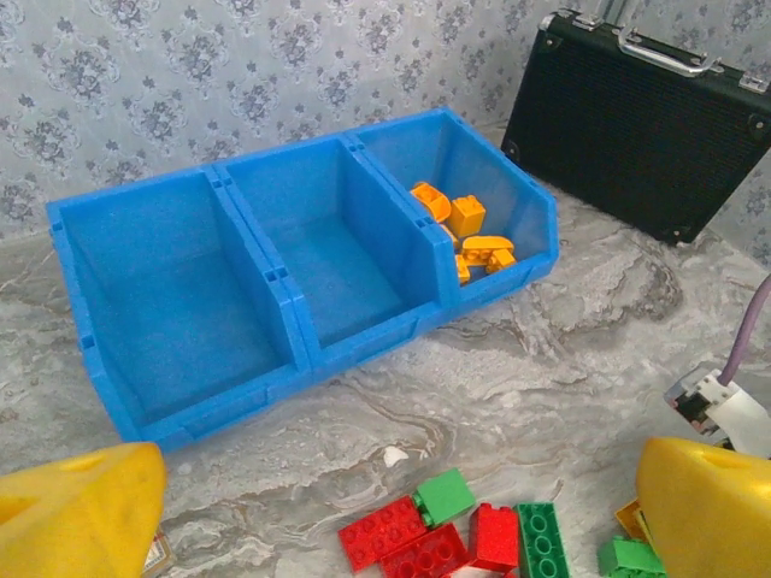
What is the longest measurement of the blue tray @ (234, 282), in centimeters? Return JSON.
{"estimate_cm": 45.6}
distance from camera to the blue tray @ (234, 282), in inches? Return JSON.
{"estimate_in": 20.8}
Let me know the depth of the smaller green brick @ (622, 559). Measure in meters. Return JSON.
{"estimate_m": 0.364}
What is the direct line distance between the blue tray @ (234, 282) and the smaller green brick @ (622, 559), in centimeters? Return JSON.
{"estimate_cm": 44.8}
